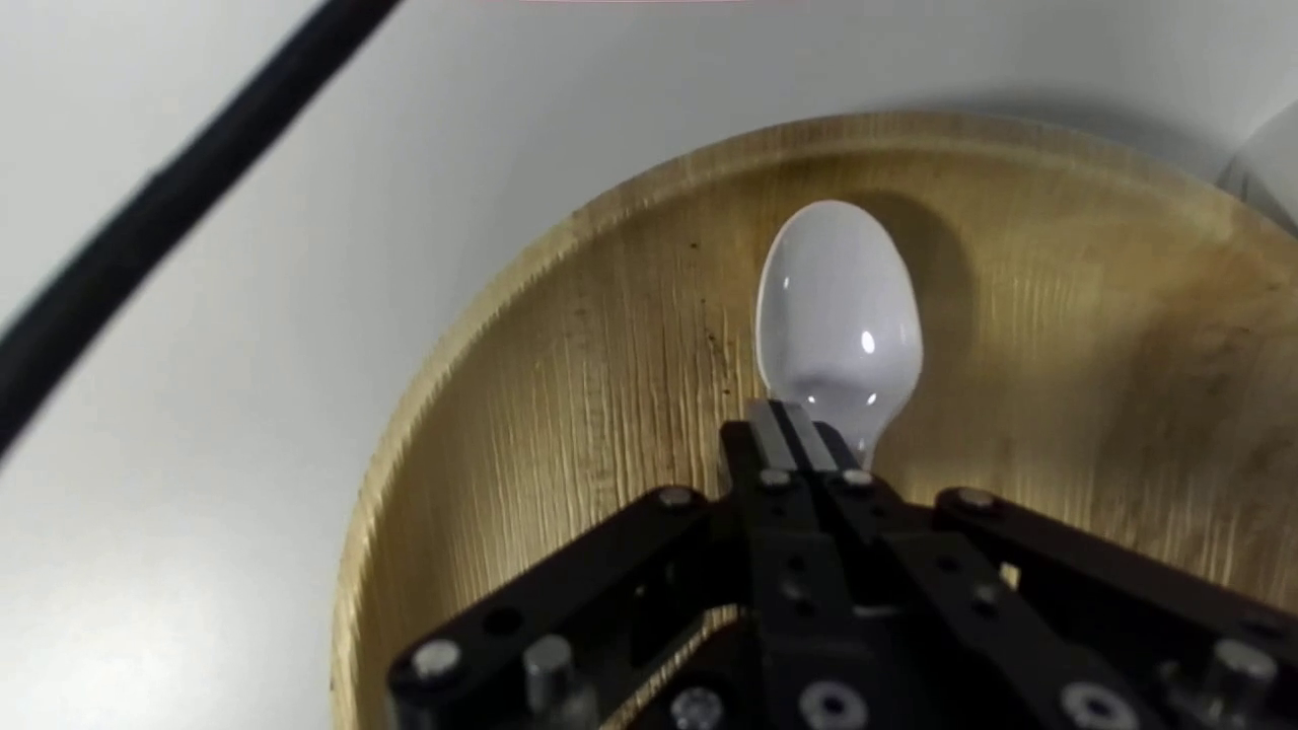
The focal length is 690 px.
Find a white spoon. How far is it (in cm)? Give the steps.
Position in the image: (841, 305)
Endpoints: (761, 274), (920, 370)
Size in the image = √((920 − 761)² + (370 − 274)²) = 186 px
True size ≈ 4.5 cm
Distance = focal length × true size / size in the image = 690 × 4.5 / 186 = 16.7 cm
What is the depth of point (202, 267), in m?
0.204
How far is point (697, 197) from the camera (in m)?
0.161
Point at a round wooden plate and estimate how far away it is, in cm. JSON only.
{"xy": [568, 406], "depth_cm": 18.2}
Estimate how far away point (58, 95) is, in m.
0.215
